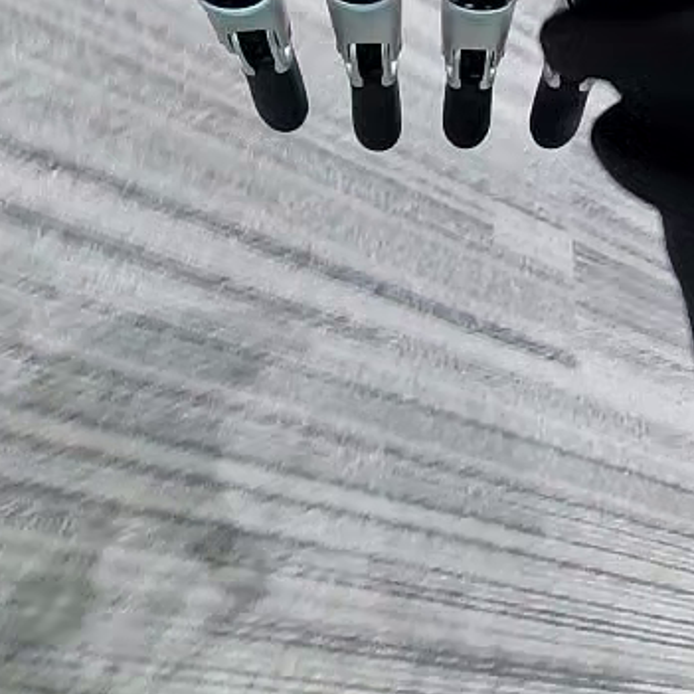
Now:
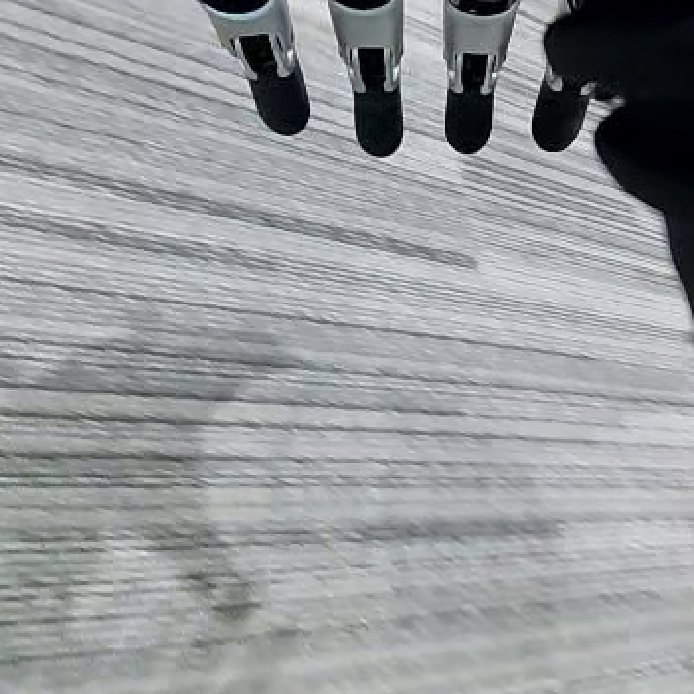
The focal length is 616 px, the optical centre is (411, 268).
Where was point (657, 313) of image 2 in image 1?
out of view
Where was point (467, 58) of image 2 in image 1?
on the gripper
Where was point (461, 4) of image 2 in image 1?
on the gripper
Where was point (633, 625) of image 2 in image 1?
out of view
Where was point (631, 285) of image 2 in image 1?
out of view
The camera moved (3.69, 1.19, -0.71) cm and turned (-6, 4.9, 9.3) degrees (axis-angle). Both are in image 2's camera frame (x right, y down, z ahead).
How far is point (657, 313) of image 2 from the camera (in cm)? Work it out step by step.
Match in image 1: out of view, so can't triangulate
Depth ≈ 59.2 cm
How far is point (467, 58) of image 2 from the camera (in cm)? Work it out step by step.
Match in image 1: it moves with the camera, so can't triangulate
Depth ≈ 16.0 cm
